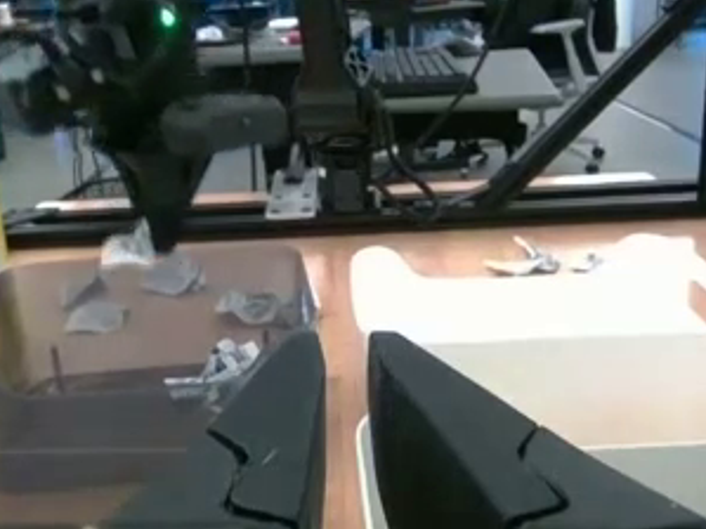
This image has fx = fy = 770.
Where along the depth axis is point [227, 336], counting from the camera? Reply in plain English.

50.4 centimeters.

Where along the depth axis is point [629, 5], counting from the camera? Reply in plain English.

426.1 centimeters.

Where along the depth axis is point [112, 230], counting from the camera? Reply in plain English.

77.4 centimeters.

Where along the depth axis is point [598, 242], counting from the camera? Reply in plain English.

72.1 centimeters.

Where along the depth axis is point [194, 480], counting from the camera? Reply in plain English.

6.4 centimeters.

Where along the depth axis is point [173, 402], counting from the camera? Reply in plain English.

37.7 centimeters.

